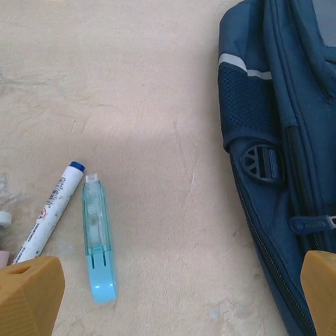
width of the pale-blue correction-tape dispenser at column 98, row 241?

2 centimeters

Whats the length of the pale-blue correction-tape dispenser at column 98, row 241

10 centimeters

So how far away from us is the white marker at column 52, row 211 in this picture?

20 centimeters

